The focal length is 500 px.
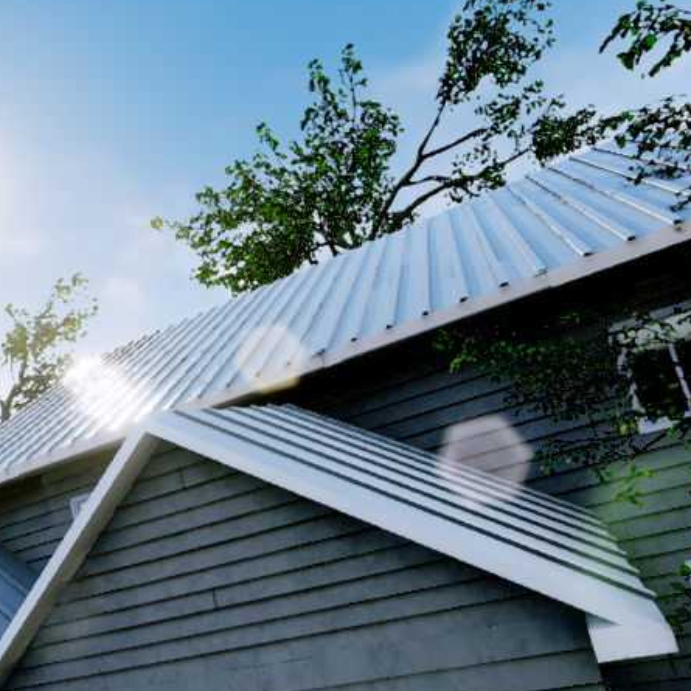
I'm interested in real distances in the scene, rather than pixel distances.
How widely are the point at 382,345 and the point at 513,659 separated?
390cm

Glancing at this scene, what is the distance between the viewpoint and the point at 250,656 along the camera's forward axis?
415cm

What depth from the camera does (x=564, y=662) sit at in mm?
3336

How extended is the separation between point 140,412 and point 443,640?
19.7 feet

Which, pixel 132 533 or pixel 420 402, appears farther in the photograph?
pixel 420 402

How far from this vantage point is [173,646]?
174 inches

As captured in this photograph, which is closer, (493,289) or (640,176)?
(493,289)

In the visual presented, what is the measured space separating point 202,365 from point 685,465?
7259mm

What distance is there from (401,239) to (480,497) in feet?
23.4

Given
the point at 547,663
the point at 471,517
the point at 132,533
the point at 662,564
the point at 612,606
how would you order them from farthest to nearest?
the point at 662,564 > the point at 132,533 > the point at 471,517 > the point at 547,663 > the point at 612,606

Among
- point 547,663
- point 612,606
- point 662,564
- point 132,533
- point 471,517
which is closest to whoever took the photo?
point 612,606

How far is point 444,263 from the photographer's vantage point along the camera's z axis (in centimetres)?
810

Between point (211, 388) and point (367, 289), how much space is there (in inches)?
119

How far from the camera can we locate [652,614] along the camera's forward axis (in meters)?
3.07

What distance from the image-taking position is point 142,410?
798 centimetres

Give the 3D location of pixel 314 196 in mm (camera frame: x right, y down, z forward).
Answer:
(-1182, -5681, 20165)

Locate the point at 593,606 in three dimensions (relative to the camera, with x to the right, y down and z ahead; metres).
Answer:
(1.65, 1.73, 3.07)

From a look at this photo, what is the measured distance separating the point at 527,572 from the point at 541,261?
159 inches

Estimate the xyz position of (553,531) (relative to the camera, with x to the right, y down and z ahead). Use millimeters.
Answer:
(1948, 1747, 4420)

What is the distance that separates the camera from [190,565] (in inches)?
174

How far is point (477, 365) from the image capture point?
6.65 meters

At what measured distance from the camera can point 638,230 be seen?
19.1 feet

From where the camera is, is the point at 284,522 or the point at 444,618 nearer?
the point at 444,618
